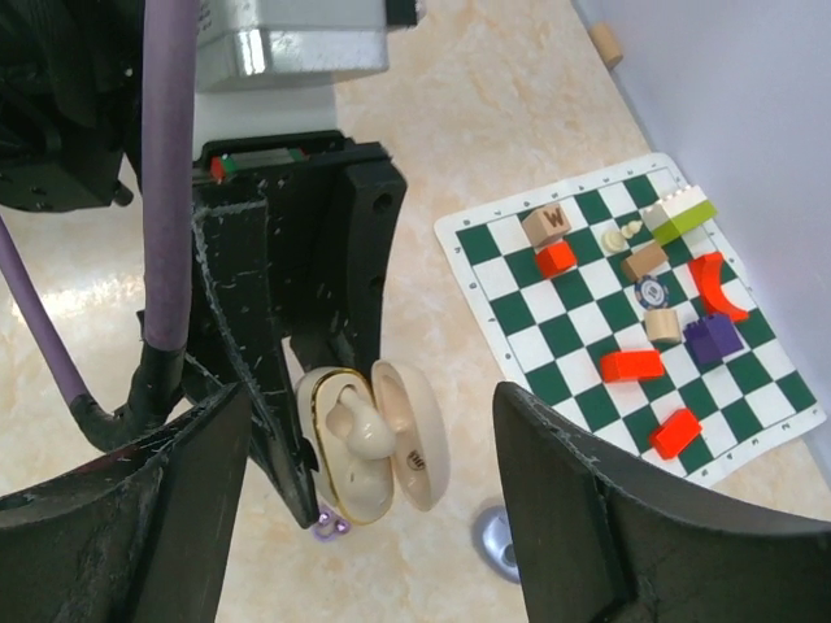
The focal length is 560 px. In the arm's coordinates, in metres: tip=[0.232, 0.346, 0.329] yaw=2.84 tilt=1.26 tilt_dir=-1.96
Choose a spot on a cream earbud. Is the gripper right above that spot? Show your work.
Cream earbud: at (369, 440)
Going straight down, the gripper lands at: (343, 417)
Gap right in the picture ≈ 0.007 m
Gap up in the picture ≈ -0.007 m
Picture right, in the arm's axes = (cos(yaw), sin(yaw)) = (cos(2.84), sin(2.84)) = (-0.955, 0.297)
Picture up, in the arm's axes = (-sin(yaw), cos(yaw)) = (-0.297, -0.955)
Move = gap right * picture right + gap up * picture up = 0.007 * (-0.955, 0.297) + (-0.007) * (-0.297, -0.955) = (-0.005, 0.009) m
Goal = tip + move = (0.232, 0.346) + (-0.005, 0.009) = (0.227, 0.355) m
Length of the move = sqrt((-0.005)^2 + 0.009^2) = 0.010 m
Lined up (within 0.02 m)? 0.010 < 0.02, so yes
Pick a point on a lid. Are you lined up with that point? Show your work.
Lid: at (408, 405)
Going straight down, the gripper lands at: (343, 417)
Gap right in the picture ≈ 0.020 m
Gap up in the picture ≈ 0.004 m
Picture right, in the arm's axes = (cos(yaw), sin(yaw)) = (cos(2.84), sin(2.84)) = (-0.955, 0.297)
Picture up, in the arm's axes = (-sin(yaw), cos(yaw)) = (-0.297, -0.955)
Move = gap right * picture right + gap up * picture up = 0.020 * (-0.955, 0.297) + 0.004 * (-0.297, -0.955) = (-0.020, 0.002) m
Goal = tip + move = (0.232, 0.346) + (-0.020, 0.002) = (0.212, 0.348) m
Length of the move = sqrt((-0.020)^2 + 0.002^2) = 0.02010 m
Lined up (within 0.02 m)? 0.02010 >= 0.02, so no
